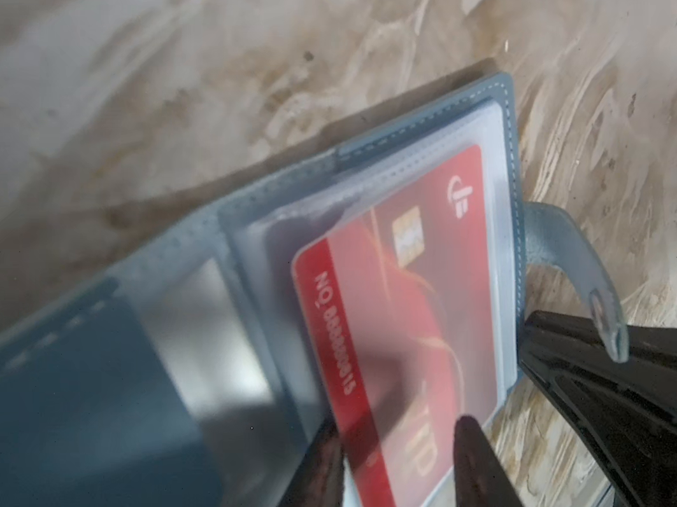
Which way must you shift to be aligned with the card holder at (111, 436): left or right? -> My answer: left.
Say whether I should move up or down, in my camera's view, to point at the card holder. -> Direction: up.
